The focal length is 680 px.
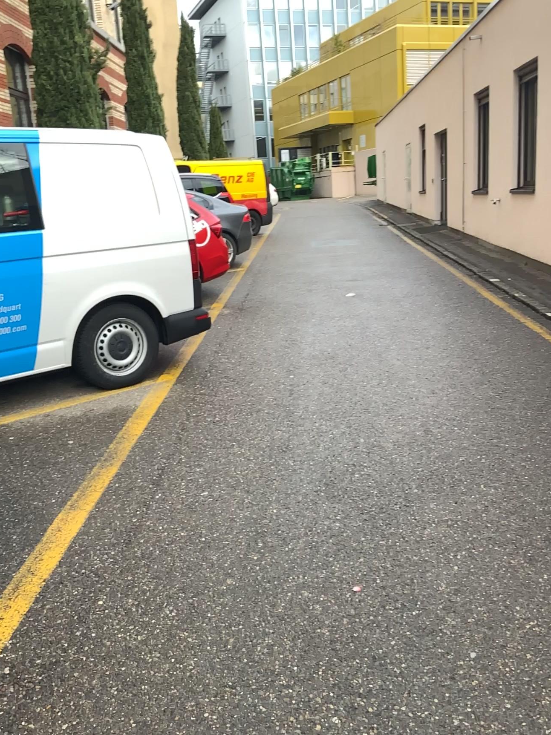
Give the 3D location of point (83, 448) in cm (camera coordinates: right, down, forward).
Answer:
(-114, 48, 404)

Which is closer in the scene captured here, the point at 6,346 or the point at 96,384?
the point at 6,346

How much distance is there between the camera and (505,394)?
15.4 ft

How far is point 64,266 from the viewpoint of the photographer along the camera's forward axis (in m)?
4.72

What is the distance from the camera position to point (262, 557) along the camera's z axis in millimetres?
2818

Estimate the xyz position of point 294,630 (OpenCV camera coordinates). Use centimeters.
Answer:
(6, 91, 235)

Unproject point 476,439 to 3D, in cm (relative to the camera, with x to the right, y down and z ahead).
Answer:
(117, 42, 395)

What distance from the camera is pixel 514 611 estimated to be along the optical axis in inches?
94.3

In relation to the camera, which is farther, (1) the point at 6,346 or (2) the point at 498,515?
(1) the point at 6,346

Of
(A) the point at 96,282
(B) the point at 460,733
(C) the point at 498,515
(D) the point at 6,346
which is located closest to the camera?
(B) the point at 460,733

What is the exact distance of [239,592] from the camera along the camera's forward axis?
2.58m

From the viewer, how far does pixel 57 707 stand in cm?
205

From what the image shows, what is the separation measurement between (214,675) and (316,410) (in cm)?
252

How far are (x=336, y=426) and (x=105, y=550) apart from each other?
5.84ft

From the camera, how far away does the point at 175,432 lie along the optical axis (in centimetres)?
424

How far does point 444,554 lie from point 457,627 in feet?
1.56

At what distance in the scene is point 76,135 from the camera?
4.86 m

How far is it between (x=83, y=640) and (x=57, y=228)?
312 cm

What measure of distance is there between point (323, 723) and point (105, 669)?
2.40 feet

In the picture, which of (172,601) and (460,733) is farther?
(172,601)

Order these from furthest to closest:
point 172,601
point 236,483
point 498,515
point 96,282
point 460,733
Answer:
point 96,282, point 236,483, point 498,515, point 172,601, point 460,733

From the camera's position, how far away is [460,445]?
387 cm

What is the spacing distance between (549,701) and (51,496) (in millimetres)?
2439
